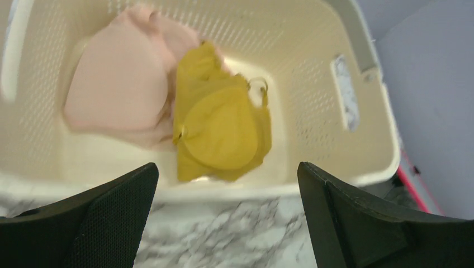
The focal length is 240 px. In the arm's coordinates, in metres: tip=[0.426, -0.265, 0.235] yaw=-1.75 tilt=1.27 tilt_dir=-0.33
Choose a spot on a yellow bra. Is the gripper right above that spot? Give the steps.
Yellow bra: pixel (221, 125)
Where the gripper would land: (165, 200)
Error right in the image ≈ 0.056 m
Error up in the image ≈ 0.100 m
Image right, in the arm's axes = (cos(yaw), sin(yaw)) = (cos(-1.75), sin(-1.75)) = (-0.178, -0.984)
Image up, in the arm's axes = (-sin(yaw), cos(yaw)) = (0.984, -0.178)
Move = error right * image right + error up * image up = 0.056 * (-0.178, -0.984) + 0.100 * (0.984, -0.178) = (0.088, -0.073) m
Target = tip + move = (0.426, -0.265) + (0.088, -0.073) = (0.514, -0.338) m
Distance to move = sqrt(0.088^2 + (-0.073)^2) = 0.114 m
Lined up (within 0.02 m)? 0.114 >= 0.02, so no
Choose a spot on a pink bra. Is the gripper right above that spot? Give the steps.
Pink bra: pixel (120, 78)
Where the gripper would land: (165, 200)
Error right in the image ≈ -0.081 m
Error up in the image ≈ 0.154 m
Image right, in the arm's axes = (cos(yaw), sin(yaw)) = (cos(-1.75), sin(-1.75)) = (-0.178, -0.984)
Image up, in the arm's axes = (-sin(yaw), cos(yaw)) = (0.984, -0.178)
Move = error right * image right + error up * image up = -0.081 * (-0.178, -0.984) + 0.154 * (0.984, -0.178) = (0.166, 0.052) m
Target = tip + move = (0.426, -0.265) + (0.166, 0.052) = (0.592, -0.213) m
Distance to move = sqrt(0.166^2 + 0.052^2) = 0.174 m
Lined up (within 0.02 m)? 0.174 >= 0.02, so no
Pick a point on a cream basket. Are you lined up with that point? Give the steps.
Cream basket: pixel (313, 84)
Where the gripper would land: (165, 200)
Error right in the image ≈ 0.200 m
Error up in the image ≈ 0.185 m
Image right, in the arm's axes = (cos(yaw), sin(yaw)) = (cos(-1.75), sin(-1.75)) = (-0.178, -0.984)
Image up, in the arm's axes = (-sin(yaw), cos(yaw)) = (0.984, -0.178)
Move = error right * image right + error up * image up = 0.200 * (-0.178, -0.984) + 0.185 * (0.984, -0.178) = (0.146, -0.230) m
Target = tip + move = (0.426, -0.265) + (0.146, -0.230) = (0.572, -0.495) m
Distance to move = sqrt(0.146^2 + (-0.230)^2) = 0.272 m
Lined up (within 0.02 m)? 0.272 >= 0.02, so no
